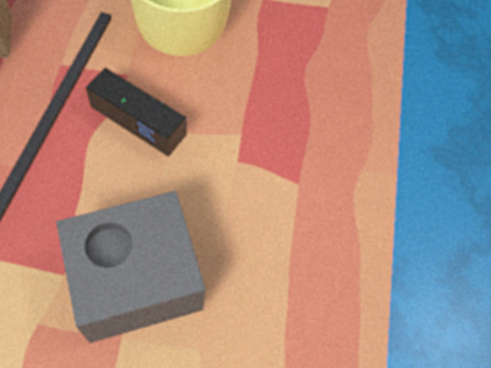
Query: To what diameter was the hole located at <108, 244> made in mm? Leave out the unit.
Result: 27
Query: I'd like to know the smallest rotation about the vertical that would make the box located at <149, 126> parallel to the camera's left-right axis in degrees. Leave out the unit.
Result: 33
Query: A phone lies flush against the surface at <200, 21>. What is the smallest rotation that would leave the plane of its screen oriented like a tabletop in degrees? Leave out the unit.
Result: 89
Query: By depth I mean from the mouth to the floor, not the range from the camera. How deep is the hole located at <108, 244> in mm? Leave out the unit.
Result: 10
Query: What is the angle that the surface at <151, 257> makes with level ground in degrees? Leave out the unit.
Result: 0
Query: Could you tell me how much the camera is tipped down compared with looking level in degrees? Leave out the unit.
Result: 64
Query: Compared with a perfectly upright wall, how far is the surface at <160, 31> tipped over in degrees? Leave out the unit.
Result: 4
